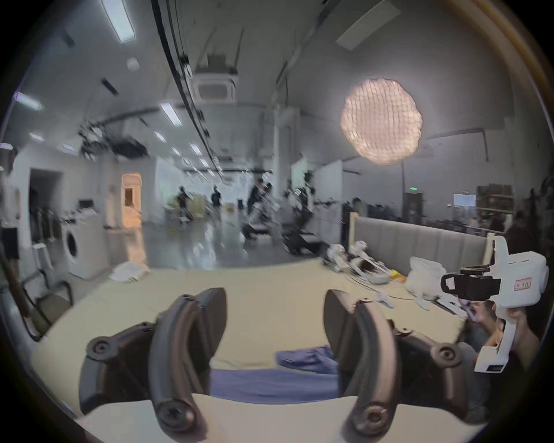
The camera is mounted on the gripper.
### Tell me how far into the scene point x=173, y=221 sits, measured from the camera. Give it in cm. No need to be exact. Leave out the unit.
571

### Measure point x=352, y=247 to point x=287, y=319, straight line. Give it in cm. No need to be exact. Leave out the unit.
89

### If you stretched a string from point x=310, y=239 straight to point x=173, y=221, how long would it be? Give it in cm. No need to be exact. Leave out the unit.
552

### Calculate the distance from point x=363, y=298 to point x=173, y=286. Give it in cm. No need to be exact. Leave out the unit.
104

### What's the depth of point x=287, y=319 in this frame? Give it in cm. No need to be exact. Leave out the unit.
60

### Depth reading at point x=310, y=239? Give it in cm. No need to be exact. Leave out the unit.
295

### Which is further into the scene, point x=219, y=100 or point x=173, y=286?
point x=219, y=100

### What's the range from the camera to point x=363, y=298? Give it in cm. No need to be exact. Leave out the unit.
71

